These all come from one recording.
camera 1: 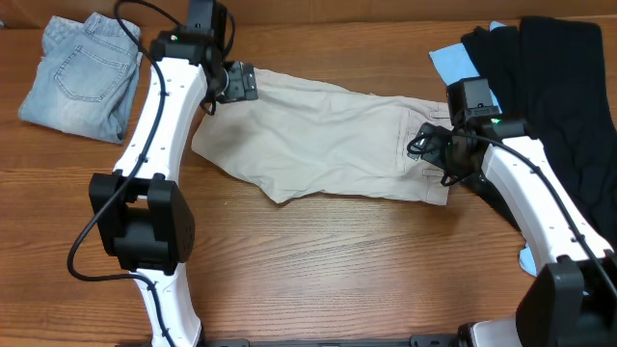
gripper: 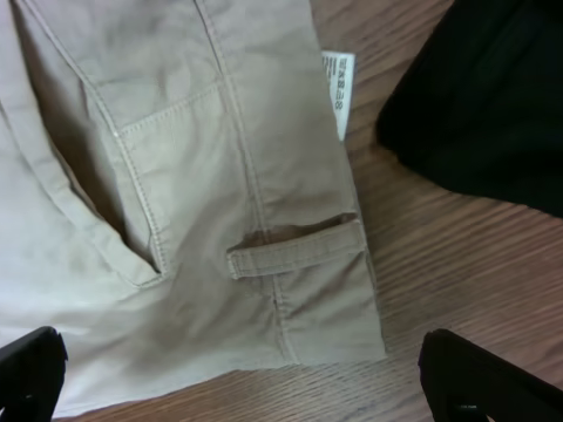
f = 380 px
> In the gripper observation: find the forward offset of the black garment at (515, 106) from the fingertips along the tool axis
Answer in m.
about 0.101 metres
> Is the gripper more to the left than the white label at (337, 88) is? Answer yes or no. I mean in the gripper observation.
yes
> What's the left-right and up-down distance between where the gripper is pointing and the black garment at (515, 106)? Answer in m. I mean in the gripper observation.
0.121 metres to the right; 0.043 metres up
